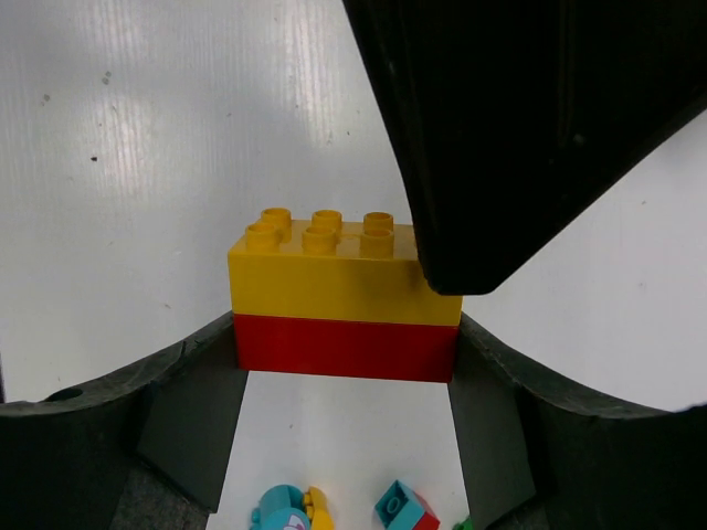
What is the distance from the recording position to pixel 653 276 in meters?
0.435

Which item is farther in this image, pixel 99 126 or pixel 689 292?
pixel 689 292

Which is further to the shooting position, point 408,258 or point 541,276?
point 541,276

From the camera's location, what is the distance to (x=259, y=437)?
34.6 cm

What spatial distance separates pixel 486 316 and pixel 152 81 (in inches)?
12.82

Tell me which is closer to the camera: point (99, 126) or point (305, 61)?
point (99, 126)

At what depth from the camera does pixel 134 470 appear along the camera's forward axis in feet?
0.240

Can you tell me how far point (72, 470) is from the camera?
0.059m

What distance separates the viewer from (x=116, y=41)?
0.297 meters

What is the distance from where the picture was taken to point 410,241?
0.413 ft

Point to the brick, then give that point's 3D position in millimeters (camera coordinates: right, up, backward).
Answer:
[343, 298], at (-5, -10, -119)

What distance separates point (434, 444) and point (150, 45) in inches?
15.38

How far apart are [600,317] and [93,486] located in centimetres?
45.1

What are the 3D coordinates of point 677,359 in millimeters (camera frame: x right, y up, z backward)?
(333, -102, -453)

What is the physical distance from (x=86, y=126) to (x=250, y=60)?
12.3 centimetres

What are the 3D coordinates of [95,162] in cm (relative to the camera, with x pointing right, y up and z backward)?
(-18.6, 7.0, -30.1)

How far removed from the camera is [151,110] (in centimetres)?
30.7

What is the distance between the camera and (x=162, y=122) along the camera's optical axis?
0.309 metres
